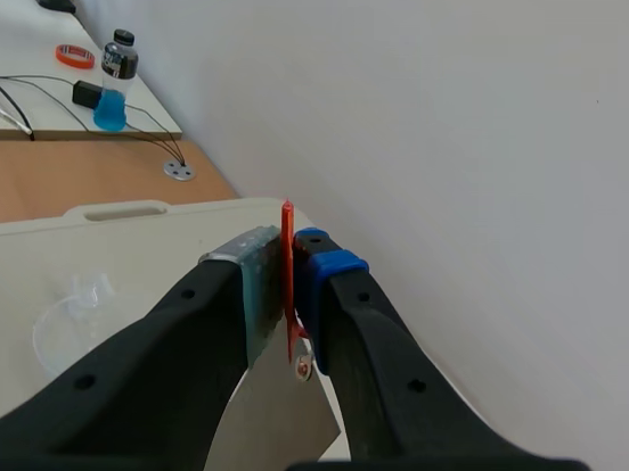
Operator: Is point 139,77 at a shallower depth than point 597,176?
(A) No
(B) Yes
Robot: (A)
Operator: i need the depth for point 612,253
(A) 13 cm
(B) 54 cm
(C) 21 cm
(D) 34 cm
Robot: (B)
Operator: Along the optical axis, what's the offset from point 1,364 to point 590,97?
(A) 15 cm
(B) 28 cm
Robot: (A)
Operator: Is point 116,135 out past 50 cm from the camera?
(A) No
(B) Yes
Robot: (B)
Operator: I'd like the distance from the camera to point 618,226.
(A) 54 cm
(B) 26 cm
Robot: (A)
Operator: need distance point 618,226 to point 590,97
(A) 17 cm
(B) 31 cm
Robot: (A)
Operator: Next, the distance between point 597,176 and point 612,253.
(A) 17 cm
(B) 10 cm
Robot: (B)
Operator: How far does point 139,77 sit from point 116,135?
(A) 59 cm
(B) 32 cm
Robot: (B)
